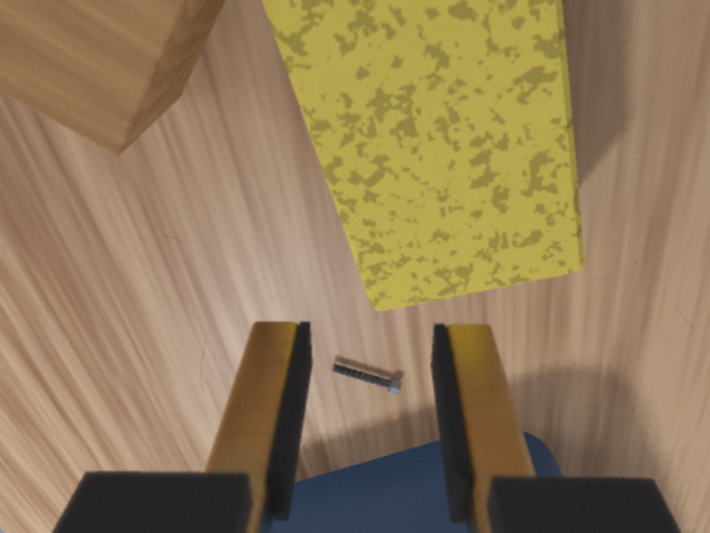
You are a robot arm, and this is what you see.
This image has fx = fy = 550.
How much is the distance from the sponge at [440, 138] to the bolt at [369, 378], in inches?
5.0
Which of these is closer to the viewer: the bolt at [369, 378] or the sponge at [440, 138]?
sponge
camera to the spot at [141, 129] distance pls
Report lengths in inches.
5.9
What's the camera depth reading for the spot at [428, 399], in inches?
10.0
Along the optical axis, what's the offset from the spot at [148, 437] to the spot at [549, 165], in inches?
-5.2
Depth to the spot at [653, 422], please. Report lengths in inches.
10.0
